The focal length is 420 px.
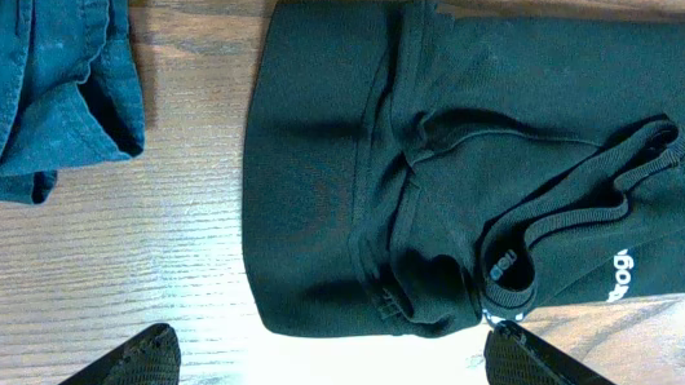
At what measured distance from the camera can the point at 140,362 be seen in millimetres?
76

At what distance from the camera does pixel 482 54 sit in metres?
0.227

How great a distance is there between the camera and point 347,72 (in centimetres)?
22.2

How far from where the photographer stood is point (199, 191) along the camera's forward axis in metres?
0.223

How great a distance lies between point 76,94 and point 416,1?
166mm

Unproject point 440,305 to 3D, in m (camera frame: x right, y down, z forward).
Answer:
(0.054, 0.063, 0.235)

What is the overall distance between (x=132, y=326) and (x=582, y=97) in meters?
0.286

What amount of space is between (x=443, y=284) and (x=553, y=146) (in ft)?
0.340

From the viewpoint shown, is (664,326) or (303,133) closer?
(303,133)

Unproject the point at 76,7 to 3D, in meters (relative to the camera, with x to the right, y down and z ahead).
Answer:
(-0.103, -0.072, 0.160)

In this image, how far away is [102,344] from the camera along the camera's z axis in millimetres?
229

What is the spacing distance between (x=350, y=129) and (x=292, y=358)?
13.9 cm

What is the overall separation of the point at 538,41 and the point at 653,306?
197 mm

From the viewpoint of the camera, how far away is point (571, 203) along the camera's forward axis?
0.828 ft

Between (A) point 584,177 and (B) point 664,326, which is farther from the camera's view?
(B) point 664,326

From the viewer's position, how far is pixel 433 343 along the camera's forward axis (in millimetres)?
262

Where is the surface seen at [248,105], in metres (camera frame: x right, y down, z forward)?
(-0.049, -0.046, 0.219)

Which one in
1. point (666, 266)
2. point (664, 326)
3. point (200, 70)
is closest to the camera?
point (200, 70)

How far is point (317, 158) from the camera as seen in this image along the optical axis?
0.228m

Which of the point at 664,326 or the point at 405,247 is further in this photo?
the point at 664,326

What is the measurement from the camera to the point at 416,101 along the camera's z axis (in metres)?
0.230

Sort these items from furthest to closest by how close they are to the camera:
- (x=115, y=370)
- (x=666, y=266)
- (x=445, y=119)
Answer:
(x=666, y=266)
(x=445, y=119)
(x=115, y=370)

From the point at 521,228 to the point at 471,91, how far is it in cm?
8.5
